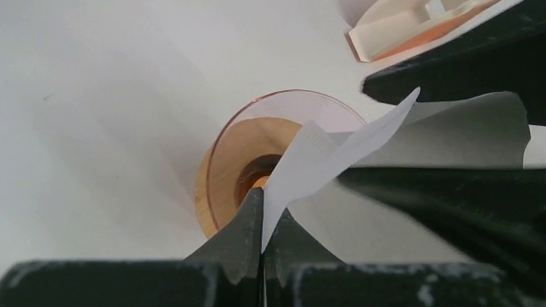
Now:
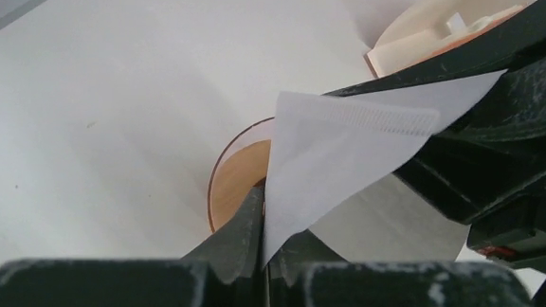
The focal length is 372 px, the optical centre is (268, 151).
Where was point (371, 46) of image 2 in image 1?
[352, 25]
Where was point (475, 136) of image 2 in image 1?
moved
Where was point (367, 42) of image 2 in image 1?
[348, 20]
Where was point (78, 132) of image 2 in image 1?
[34, 108]
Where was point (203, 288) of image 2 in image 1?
on the gripper
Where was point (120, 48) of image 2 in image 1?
[82, 14]
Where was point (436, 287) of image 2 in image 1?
on the gripper
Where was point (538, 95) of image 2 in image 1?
moved
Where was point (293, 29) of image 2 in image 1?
[273, 3]
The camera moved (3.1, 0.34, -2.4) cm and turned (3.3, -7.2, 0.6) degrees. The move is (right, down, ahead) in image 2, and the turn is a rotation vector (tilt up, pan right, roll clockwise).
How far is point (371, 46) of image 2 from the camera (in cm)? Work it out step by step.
In image 1: (352, 25)
Lens distortion: small
Corrected for the turn = (352, 25) rotated by (-3.3, 7.2, -0.6) degrees = (400, 43)
Shift in x = 400 - 371 = 29 px
Pixels from centre = 400 - 268 = 132 px
Depth = (focal length · move right - pixels from centre · move ahead) / shift = (372 · 3.1 - 132 · (-2.4)) / 29 = (1153.2 - (-316.8)) / 29 = 1470 / 29 = 50.7 cm
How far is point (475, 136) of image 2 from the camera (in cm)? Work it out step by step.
In image 1: it moved, so can't triangulate
Depth ≈ 10.2 cm
